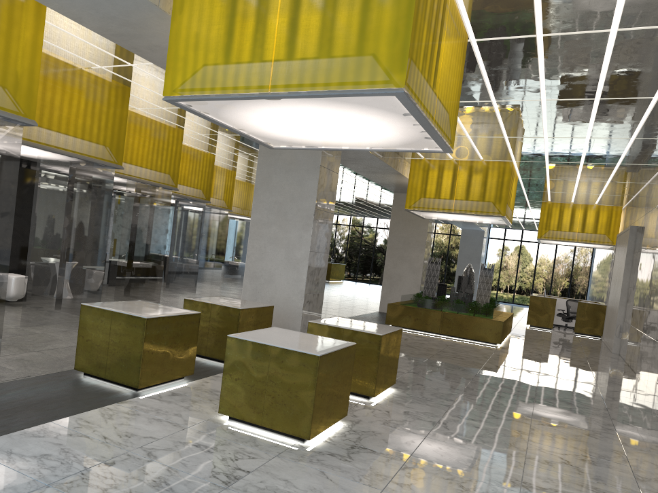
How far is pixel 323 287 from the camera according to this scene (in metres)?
14.9

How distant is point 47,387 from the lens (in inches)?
298

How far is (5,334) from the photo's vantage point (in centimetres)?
1041

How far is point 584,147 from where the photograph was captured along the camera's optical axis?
688 inches

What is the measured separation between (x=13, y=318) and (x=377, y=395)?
8.22 metres

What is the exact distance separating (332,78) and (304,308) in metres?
7.96

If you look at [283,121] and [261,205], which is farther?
[261,205]

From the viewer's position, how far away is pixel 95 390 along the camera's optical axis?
7866 millimetres

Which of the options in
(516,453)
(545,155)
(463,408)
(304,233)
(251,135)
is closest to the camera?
(516,453)

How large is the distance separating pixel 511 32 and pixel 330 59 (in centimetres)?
391

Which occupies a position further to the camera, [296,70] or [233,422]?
[233,422]

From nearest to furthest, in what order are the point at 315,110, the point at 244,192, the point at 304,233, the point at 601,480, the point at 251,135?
the point at 315,110 → the point at 601,480 → the point at 251,135 → the point at 304,233 → the point at 244,192

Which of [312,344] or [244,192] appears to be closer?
[312,344]

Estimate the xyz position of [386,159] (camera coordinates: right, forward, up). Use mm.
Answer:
(1703, 19091, 2719)

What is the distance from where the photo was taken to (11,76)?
314 inches

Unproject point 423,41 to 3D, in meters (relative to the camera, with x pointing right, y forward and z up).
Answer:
(1.01, 6.93, 2.28)

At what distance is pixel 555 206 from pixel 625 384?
14912 millimetres

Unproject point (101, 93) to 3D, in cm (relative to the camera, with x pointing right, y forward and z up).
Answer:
(-523, 1285, 361)

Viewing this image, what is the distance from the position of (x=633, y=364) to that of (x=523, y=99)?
10.3m

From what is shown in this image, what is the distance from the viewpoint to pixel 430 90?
7569mm

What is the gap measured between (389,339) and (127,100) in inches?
337

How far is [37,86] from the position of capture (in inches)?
334

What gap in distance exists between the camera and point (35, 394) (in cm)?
718
